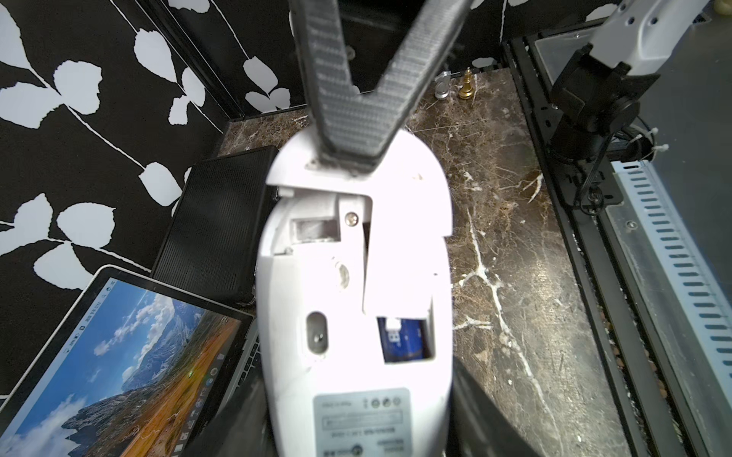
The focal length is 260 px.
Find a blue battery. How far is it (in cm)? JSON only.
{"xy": [403, 340], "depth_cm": 7.2}
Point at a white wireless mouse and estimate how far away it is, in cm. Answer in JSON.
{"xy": [349, 284], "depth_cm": 7.1}
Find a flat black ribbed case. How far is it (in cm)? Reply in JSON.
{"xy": [214, 225], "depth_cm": 46.2}
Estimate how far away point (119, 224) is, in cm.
48.3
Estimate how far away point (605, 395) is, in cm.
27.9
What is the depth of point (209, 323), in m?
0.370
